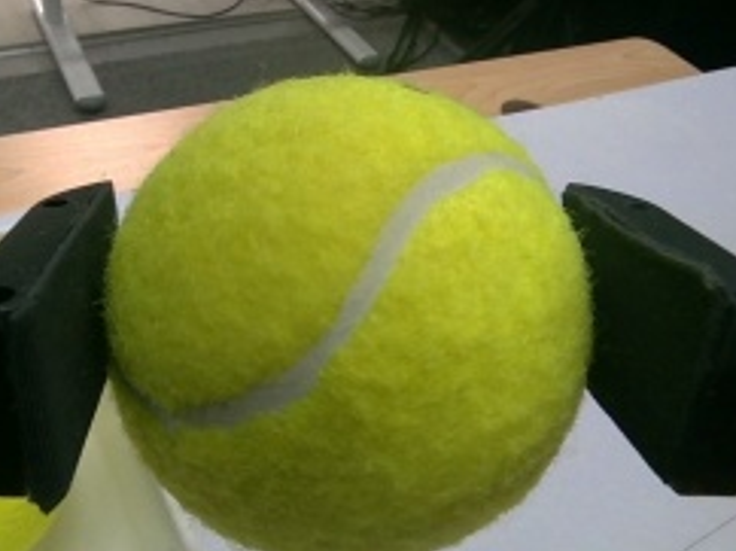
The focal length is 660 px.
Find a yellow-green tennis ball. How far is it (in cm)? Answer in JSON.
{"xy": [351, 293], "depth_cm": 7.4}
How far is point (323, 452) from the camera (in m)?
0.077
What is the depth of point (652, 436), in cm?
8.7
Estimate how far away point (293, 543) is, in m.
0.086
